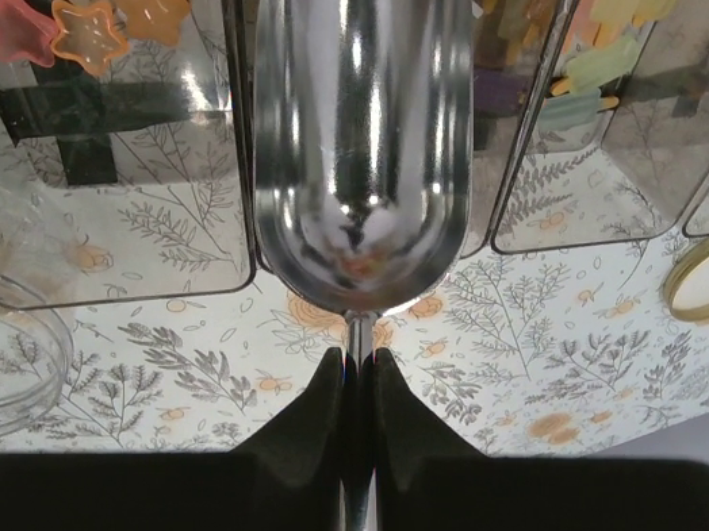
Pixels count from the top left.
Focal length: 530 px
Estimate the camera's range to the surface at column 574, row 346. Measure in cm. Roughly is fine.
About 37 centimetres.
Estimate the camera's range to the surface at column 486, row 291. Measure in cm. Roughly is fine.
About 30 centimetres.
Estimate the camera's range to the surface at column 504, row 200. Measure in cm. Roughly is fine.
About 25 centimetres.
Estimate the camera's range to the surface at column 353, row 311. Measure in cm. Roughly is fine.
About 13 centimetres.
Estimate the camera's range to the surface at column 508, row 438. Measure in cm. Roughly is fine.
About 46 centimetres.
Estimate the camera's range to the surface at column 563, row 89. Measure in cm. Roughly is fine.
About 22 centimetres.
